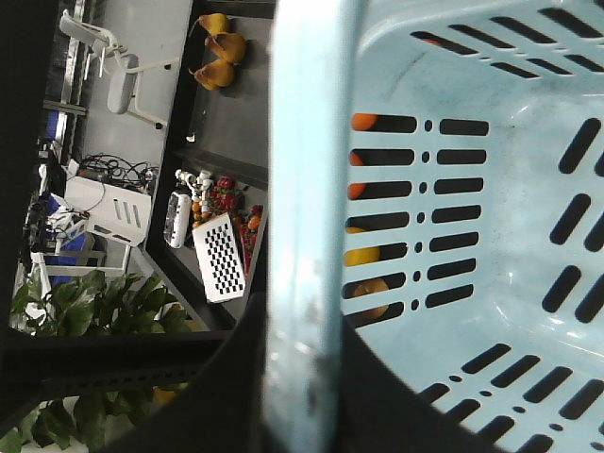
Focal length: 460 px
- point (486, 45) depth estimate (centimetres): 21
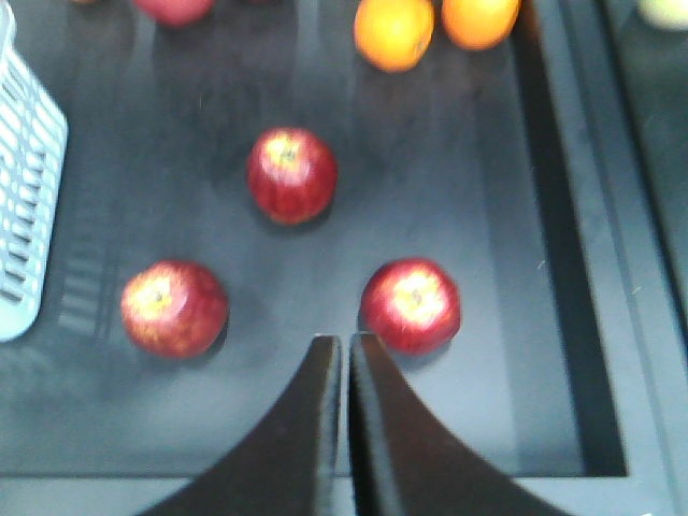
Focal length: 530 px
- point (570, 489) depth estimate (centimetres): 33
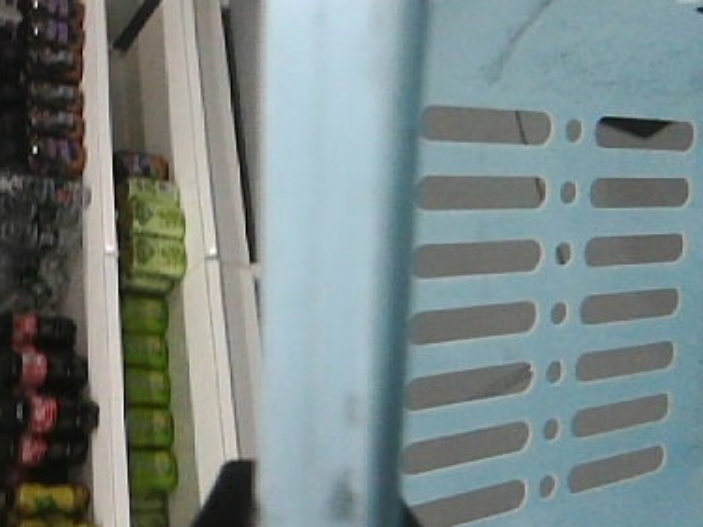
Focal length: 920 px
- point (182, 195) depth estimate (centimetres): 245
